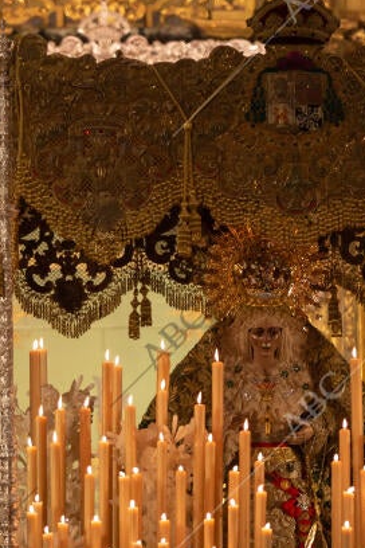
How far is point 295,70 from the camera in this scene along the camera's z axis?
8.99 metres

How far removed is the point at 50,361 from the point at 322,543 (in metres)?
5.09

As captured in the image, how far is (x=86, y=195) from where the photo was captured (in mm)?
8907

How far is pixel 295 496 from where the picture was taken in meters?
9.69

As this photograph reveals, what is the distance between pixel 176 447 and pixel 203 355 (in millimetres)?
674

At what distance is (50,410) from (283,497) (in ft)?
3.25

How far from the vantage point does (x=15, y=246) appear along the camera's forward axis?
29.2 ft

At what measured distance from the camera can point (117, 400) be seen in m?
9.34

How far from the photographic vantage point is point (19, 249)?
29.9 ft

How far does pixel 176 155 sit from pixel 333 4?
6.10 m

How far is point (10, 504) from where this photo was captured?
8806 millimetres

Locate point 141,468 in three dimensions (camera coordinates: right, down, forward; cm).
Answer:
(-16, 75, 944)

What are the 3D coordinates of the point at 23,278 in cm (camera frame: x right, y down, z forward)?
(-60, 2, 919)

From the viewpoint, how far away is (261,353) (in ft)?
32.4

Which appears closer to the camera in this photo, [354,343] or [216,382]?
[216,382]

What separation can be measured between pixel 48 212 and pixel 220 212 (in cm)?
63

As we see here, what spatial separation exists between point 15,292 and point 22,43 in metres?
0.93

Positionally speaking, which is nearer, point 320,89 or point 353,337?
point 320,89

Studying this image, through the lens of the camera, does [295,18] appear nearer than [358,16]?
Yes

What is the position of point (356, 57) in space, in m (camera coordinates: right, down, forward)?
(0.65, -0.81, 9.02)

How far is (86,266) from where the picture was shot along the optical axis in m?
9.40
